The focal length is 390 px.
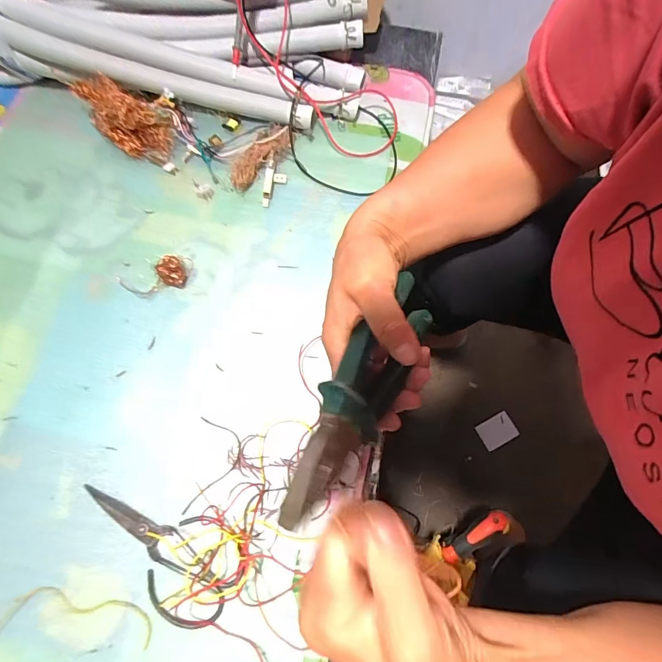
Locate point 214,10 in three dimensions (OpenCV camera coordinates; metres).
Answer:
(-0.164, -0.452, 0.553)

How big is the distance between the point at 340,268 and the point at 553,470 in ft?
2.160

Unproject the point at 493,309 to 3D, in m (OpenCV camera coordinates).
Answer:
(0.177, -0.023, 0.428)

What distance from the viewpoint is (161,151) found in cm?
56.4

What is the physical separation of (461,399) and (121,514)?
0.586 meters

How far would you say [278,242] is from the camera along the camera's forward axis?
0.532 metres

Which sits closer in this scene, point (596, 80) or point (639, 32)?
point (639, 32)

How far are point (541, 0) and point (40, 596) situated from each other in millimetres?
1203

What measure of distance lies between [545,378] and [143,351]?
2.267ft

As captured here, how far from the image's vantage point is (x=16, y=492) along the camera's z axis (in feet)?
1.450

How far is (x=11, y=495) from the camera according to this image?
0.441 metres

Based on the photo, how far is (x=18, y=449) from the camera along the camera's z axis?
456 mm

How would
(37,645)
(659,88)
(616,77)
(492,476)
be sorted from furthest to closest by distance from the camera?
(492,476) > (37,645) > (616,77) > (659,88)

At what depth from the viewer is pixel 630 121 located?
0.206 metres

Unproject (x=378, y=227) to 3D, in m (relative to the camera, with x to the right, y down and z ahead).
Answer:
(0.035, -0.076, 0.289)

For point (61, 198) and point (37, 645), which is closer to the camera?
point (37, 645)

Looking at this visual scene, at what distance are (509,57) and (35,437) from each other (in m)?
1.062

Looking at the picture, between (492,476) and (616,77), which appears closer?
(616,77)

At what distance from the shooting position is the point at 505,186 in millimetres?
304

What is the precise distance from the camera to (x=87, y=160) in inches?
22.21

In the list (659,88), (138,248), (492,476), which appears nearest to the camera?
(659,88)

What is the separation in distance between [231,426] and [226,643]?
21.8 cm

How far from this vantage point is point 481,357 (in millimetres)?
760
